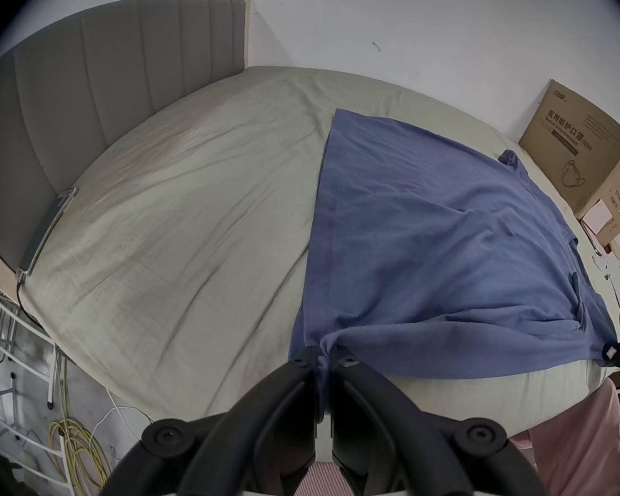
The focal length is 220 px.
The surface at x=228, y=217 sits 20.4 centimetres from the camera.
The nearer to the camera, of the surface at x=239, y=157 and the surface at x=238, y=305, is the surface at x=238, y=305.
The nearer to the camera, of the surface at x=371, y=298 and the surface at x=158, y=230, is the surface at x=371, y=298.
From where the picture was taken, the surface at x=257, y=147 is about 28.6 centimetres away.
